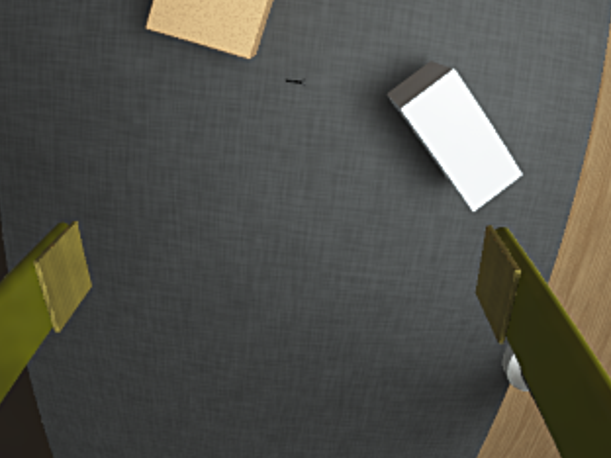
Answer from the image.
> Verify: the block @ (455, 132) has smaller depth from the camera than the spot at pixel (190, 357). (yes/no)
yes
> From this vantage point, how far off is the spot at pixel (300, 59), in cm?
37.1
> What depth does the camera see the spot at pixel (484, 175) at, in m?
0.341
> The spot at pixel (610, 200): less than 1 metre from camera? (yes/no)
no
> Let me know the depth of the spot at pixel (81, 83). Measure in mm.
379
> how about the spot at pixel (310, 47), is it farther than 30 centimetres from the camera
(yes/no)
yes
